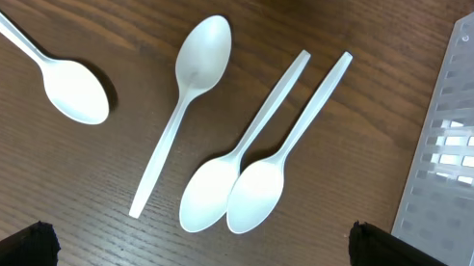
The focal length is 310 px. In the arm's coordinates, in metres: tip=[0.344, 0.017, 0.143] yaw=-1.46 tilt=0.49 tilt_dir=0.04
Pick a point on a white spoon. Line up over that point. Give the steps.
White spoon: pixel (258, 187)
Going straight down, the gripper lands at: (190, 180)
Offset right in the image ≈ 0.053 m
Offset up in the image ≈ -0.005 m
Image right, in the arm's axes = (cos(yaw), sin(yaw)) = (cos(-1.46), sin(-1.46)) = (0.111, -0.994)
Image up, in the arm's axes = (-sin(yaw), cos(yaw)) = (0.994, 0.111)
Move = offset right · image right + offset up · image up = 0.053 · (0.111, -0.994) + (-0.005) · (0.994, 0.111) = (0.001, -0.053) m
Target = tip + move = (0.344, 0.017) + (0.001, -0.053) = (0.345, -0.036) m
Distance to move = √(0.001² + (-0.053)²) = 0.053 m
Lined up already (within 0.02 m)? 0.053 ≥ 0.02, so no
